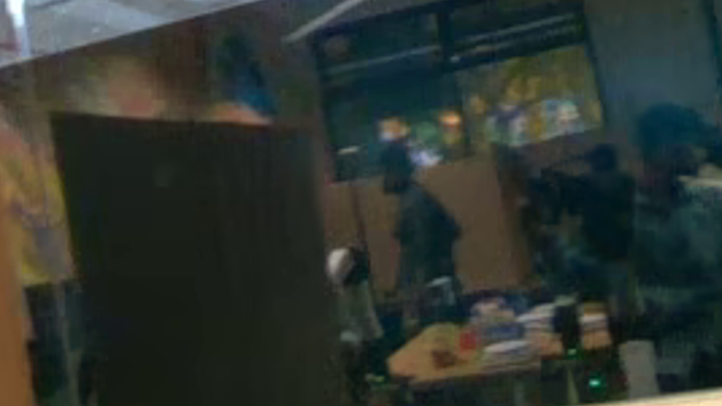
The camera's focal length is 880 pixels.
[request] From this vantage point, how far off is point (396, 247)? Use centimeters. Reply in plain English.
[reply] Looking through the camera, point (396, 247) is about 84.6 cm away.
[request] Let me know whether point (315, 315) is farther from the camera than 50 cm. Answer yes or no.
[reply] Yes
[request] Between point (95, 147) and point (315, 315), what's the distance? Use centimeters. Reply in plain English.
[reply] Point (95, 147) and point (315, 315) are 29.4 cm apart.
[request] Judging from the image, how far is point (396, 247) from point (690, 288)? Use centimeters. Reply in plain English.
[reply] Measured point to point, point (396, 247) and point (690, 288) are 26.7 cm apart.
